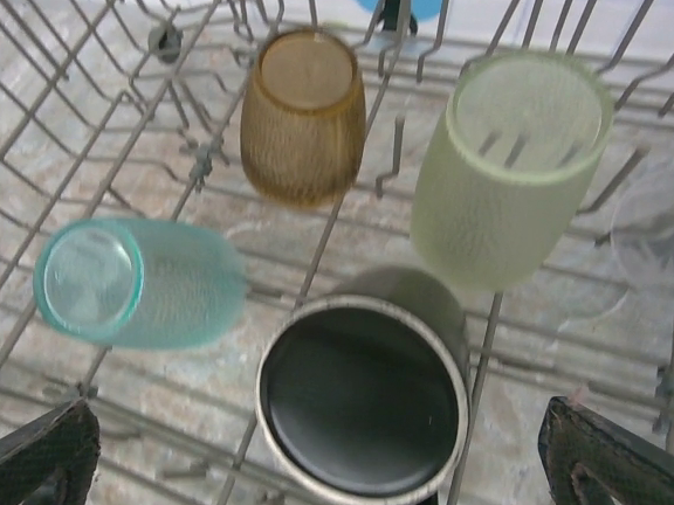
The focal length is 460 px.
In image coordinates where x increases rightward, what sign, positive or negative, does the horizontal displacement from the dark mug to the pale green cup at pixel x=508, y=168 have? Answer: positive
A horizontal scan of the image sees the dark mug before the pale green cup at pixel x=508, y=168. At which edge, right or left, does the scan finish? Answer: right
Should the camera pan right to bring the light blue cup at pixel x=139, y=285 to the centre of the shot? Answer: no
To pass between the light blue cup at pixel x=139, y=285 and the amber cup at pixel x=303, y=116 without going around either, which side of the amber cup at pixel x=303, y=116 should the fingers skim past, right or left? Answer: left
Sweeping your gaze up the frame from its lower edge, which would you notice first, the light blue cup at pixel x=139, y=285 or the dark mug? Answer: the dark mug
